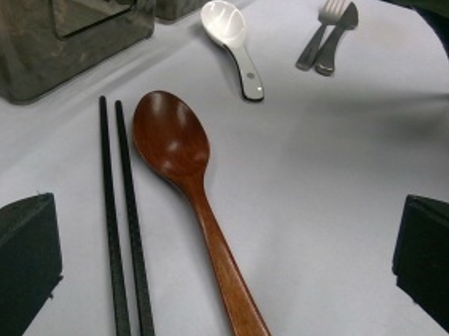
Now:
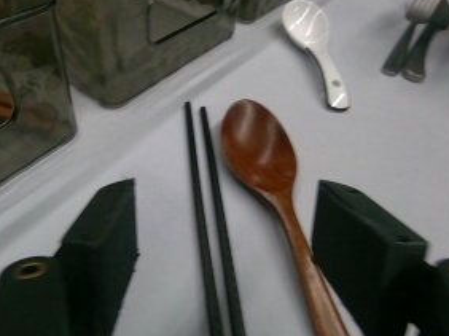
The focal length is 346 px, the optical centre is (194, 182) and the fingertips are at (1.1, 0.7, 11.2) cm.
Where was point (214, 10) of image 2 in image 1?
[128, 7]
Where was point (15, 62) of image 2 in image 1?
out of view
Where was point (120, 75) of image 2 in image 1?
[27, 71]
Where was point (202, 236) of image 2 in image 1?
[111, 225]
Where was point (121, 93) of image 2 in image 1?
[31, 89]
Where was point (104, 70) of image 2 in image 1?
[7, 65]
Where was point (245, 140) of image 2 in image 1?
[158, 129]
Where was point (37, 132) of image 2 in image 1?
out of view
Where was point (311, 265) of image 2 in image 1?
[220, 243]
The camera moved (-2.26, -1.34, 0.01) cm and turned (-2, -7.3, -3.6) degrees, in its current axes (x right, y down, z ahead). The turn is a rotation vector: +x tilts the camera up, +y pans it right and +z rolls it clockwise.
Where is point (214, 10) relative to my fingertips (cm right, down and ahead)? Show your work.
In image 1: (128, 7)
Lens distortion: small
Without the rotation = (128, 7) rotated by (2, 7.3, 3.6) degrees = (183, -8)
Parallax in x = 183 - 214 = -31 px
Pixels from centre = 183 - 194 = -11 px
Depth = (focal length · move right - pixels from centre · move ahead) / parallax = (346 · (-2.26) - (-11) · 0.01) / (-31) = (-781.96 - (-0.11)) / (-31) = -781.85 / (-31) = 25.2 cm
Right of the camera = (x - centre x) · depth / focal length = (214 - 194) · 25.2 / 346 = 1.5 cm
Down from the camera = (y - centre y) · depth / focal length = (10 - 182) · 25.2 / 346 = -12.5 cm
From the fingertips = (right, down, depth) - fingertips = (1.5, -12.5, 25.2) - (1.1, 0.7, 11.2) = (0.4, -13.2, 14.0) cm
Would closing now pinch that exact spot? no
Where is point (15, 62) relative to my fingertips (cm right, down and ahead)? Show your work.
In image 1: out of view, so can't triangulate
Depth by eye ≈ 14.8 cm
Right of the camera = (x - centre x) · depth / focal length = (15 - 194) · 14.8 / 346 = -7.7 cm
Down from the camera = (y - centre y) · depth / focal length = (62 - 182) · 14.8 / 346 = -5.1 cm
From the fingertips = (right, down, depth) - fingertips = (-7.7, -5.1, 14.8) - (1.1, 0.7, 11.2) = (-8.8, -5.8, 3.6) cm
Would closing now pinch that exact spot? no
